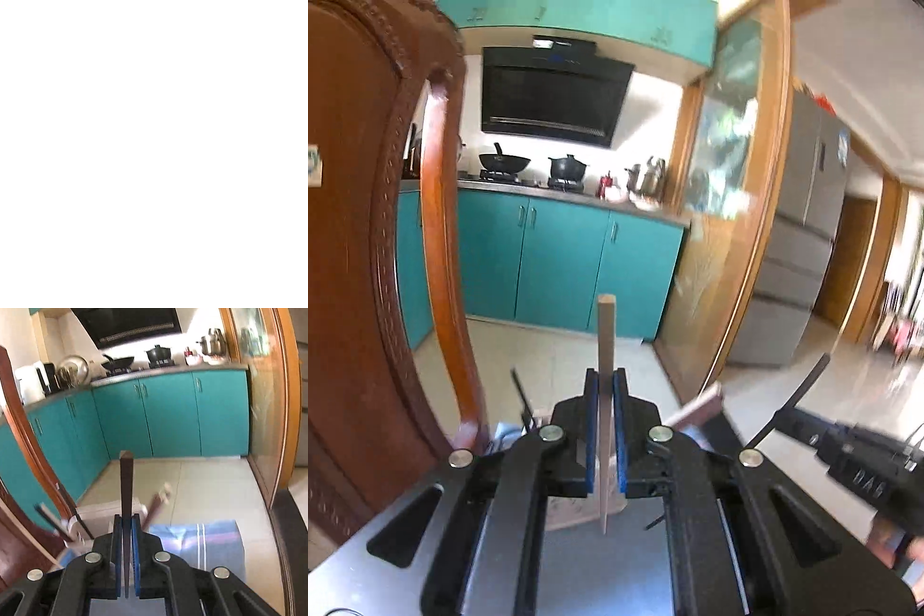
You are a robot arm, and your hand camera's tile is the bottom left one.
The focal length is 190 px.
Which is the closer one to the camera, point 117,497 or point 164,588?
point 164,588

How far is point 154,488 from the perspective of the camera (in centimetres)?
137.4

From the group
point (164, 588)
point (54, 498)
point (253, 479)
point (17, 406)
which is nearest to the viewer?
point (164, 588)

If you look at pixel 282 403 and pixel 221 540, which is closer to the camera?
pixel 221 540

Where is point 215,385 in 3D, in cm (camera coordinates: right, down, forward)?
(47.2, -56.8, 129.6)

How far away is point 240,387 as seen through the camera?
1.262 m

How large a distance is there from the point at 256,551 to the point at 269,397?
2.769ft

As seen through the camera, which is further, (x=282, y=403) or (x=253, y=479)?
(x=253, y=479)

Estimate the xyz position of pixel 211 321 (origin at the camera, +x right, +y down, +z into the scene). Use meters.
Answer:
(0.609, -1.365, 1.422)

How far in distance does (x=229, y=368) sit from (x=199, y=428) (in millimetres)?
543

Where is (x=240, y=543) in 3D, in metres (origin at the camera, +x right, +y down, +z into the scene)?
(0.199, 0.177, 0.368)

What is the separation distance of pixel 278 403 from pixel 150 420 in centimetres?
100.1

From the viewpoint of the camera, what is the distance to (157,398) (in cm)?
142.9

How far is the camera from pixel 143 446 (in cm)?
165.2

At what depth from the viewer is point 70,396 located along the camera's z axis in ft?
3.909

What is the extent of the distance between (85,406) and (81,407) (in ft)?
0.158

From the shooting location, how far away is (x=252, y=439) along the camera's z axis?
4.525 ft

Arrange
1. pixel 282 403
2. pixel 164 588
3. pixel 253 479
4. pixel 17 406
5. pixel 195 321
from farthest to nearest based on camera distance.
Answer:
pixel 195 321 > pixel 253 479 > pixel 282 403 > pixel 17 406 > pixel 164 588

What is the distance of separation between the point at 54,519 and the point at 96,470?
130.9cm

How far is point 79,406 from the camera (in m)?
1.300

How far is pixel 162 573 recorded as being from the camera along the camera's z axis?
0.072 meters

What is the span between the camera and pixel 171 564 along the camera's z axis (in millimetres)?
73

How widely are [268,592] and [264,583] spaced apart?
56 millimetres
